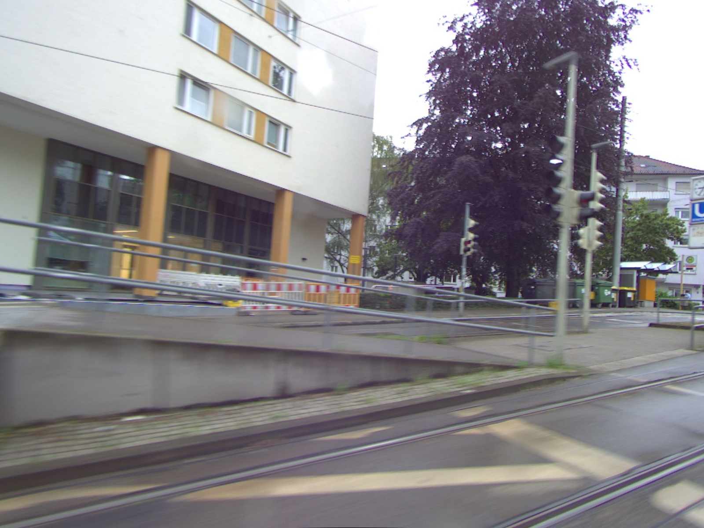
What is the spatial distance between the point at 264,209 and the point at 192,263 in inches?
199

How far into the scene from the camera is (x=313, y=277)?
2750 centimetres

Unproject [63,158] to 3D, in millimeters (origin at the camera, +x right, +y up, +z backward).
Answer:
(-10825, 3814, -16380)

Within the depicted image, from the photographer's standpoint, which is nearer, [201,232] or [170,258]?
[201,232]

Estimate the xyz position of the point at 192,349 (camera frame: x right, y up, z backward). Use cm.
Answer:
(-209, -108, -571)

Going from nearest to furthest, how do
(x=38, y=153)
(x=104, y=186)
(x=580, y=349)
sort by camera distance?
(x=580, y=349), (x=38, y=153), (x=104, y=186)

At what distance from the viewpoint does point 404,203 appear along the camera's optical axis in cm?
2595

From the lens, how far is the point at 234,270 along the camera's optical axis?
75.4ft

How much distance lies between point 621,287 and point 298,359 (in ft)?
83.4

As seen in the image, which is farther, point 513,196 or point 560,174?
point 513,196

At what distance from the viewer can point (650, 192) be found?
1864 inches

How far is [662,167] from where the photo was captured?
157 feet

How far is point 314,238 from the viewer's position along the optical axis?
90.3ft

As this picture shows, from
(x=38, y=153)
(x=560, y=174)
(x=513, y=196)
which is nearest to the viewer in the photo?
(x=560, y=174)

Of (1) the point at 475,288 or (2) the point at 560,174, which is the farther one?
(1) the point at 475,288

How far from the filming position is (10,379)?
3.55 m

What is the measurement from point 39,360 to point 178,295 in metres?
19.2

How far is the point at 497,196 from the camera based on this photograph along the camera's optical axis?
2113 centimetres

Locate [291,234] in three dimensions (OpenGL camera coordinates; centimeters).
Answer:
(-358, 167, -2582)

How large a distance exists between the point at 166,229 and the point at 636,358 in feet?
58.7

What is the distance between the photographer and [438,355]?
8.54m

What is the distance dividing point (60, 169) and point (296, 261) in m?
12.4

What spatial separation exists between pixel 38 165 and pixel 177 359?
47.7 feet
